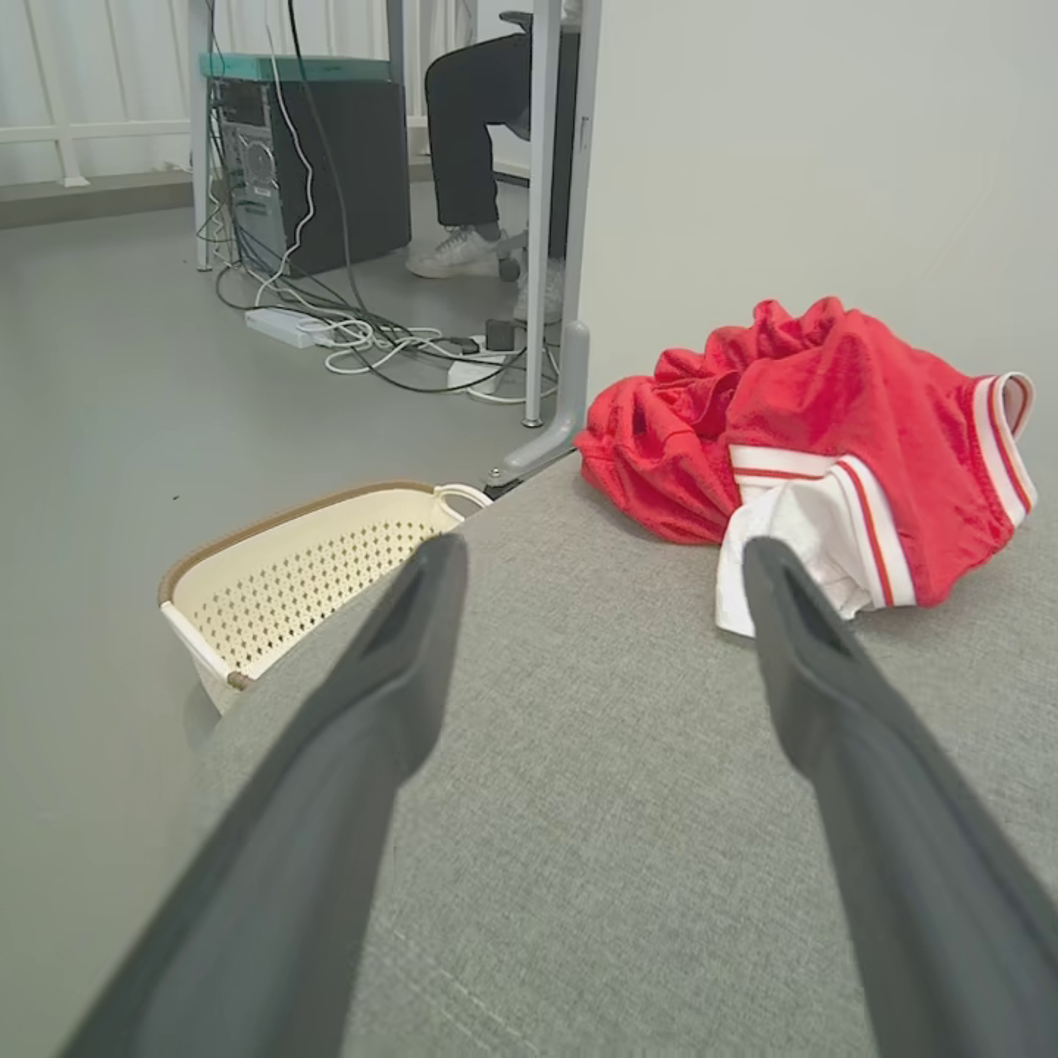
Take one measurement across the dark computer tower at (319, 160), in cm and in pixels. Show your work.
Real span: about 47.5 cm
Endpoints: (224, 167), (406, 155)
Span in pixels = sqrt((406 - 224)^2 + (167 - 155)^2) = 182 px
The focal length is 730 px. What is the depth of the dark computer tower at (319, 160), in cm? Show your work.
Distance = focal length * real span / span in pixels = 730 * 47.5 / 182 = 190.5 cm
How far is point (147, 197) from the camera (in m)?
2.344
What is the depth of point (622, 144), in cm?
90.0
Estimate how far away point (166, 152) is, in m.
2.357
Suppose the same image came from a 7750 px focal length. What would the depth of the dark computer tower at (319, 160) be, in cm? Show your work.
Distance = focal length * real span / span in pixels = 7750 * 47.5 / 182 = 2022.7 cm
